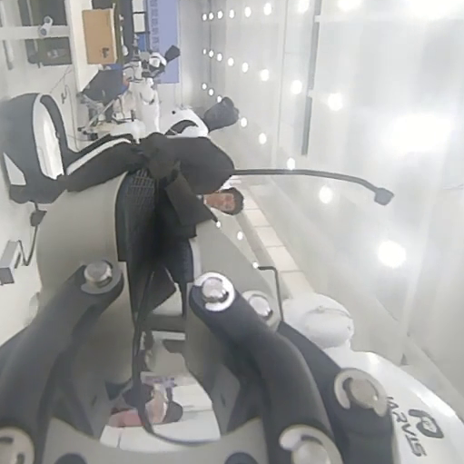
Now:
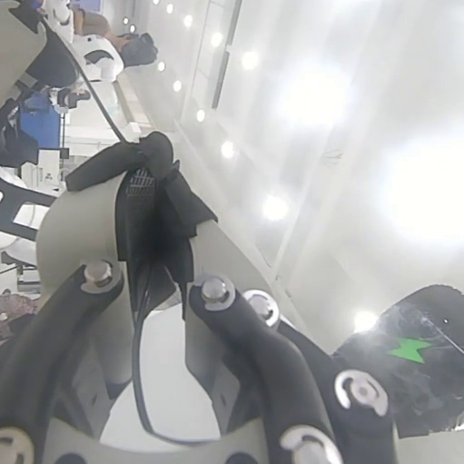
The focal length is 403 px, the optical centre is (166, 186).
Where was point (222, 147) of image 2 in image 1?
[319, 193]
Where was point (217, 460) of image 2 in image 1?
on the gripper
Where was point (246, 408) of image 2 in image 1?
on the gripper
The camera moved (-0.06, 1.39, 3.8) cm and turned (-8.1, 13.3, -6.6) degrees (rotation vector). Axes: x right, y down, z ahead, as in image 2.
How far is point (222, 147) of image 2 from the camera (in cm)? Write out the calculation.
Same point in image 1: (319, 193)
Lens distortion: small
With the camera's turn undone = (319, 193) rotated by (8.1, -13.3, 6.6) degrees = (221, 148)
Disparity in x = 221 - 222 = -1 px, too small to triangulate
Depth ~ 645.3 cm
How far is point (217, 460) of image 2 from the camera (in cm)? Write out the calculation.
Same point in image 1: it moves with the camera, so can't triangulate
Depth ~ 6.3 cm
